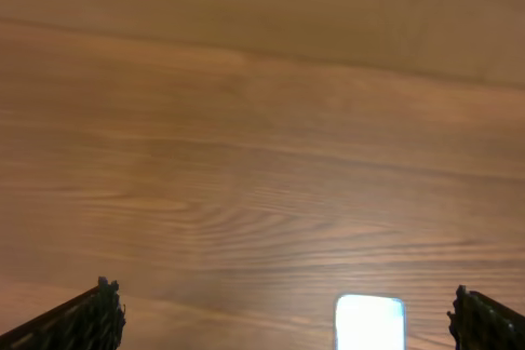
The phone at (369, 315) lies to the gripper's right.
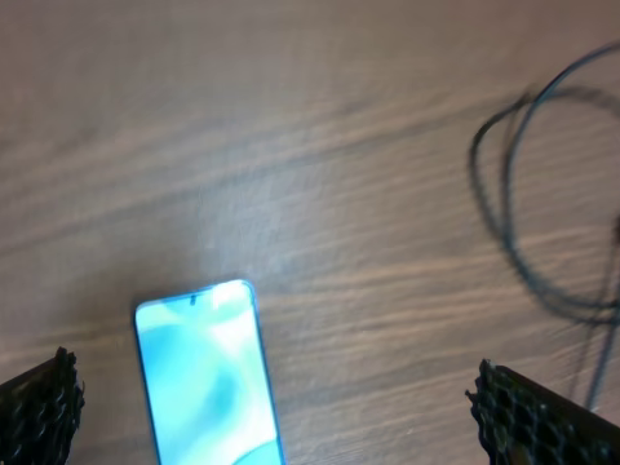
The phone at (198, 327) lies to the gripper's left.
